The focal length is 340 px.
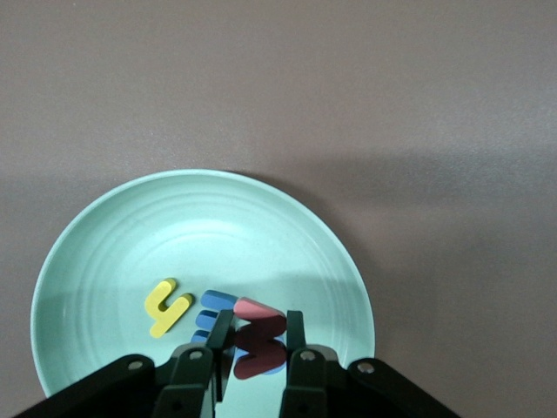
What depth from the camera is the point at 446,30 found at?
0.20 meters

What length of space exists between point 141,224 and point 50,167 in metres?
0.07

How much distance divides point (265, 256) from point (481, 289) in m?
0.14

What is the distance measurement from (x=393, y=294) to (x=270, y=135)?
0.13 metres

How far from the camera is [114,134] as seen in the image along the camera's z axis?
20.9cm

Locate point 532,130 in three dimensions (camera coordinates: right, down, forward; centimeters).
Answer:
(15.1, -5.0, 20.1)

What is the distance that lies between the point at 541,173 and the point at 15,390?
1.220 ft

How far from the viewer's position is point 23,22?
0.667 ft

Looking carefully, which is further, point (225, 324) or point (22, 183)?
point (22, 183)

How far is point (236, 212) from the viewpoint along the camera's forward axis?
8.02 inches

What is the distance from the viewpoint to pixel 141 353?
0.722 feet

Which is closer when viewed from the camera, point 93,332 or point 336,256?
point 336,256

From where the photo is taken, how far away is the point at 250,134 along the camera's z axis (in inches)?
8.12

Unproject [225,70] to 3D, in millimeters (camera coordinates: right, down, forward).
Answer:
(-33, -86, 202)

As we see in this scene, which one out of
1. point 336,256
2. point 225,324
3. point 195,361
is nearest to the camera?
point 195,361

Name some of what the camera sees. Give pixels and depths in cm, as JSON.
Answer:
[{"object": "red letter", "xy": [258, 340], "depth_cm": 14.5}]

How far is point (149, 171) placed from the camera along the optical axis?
21.1cm

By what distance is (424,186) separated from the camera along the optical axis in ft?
0.68
